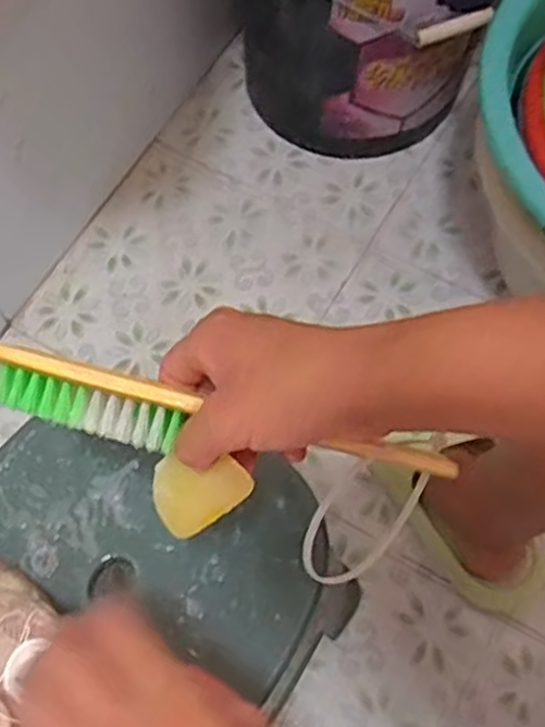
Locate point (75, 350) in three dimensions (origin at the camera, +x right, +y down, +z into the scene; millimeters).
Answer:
(-225, -14, 876)

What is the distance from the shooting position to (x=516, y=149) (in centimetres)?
69.8

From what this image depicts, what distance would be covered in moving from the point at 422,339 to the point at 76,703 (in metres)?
0.189

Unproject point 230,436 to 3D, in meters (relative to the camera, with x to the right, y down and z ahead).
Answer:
(-0.018, 0.030, 0.317)

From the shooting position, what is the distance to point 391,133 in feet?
3.200

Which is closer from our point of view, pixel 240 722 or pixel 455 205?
pixel 240 722

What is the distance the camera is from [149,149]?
1.015 m

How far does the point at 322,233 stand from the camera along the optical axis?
97.1cm

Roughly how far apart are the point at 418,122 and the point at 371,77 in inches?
4.42

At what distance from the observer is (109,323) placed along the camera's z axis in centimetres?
89.5

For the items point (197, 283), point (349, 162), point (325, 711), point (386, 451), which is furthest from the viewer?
point (349, 162)

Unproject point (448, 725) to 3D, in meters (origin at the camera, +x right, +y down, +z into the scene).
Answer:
(0.161, 0.333, 0.720)

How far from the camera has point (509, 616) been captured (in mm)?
762

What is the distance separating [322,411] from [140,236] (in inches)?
27.31

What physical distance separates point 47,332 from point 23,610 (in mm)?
502

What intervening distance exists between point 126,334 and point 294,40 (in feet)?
1.191

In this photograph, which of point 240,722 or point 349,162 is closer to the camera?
point 240,722

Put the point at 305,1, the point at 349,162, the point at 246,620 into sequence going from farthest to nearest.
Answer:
1. the point at 349,162
2. the point at 305,1
3. the point at 246,620

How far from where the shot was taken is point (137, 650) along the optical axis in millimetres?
300

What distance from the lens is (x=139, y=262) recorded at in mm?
933

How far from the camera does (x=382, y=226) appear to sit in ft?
3.190

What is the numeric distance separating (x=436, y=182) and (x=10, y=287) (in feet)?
1.751

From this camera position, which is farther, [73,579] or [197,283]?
[197,283]
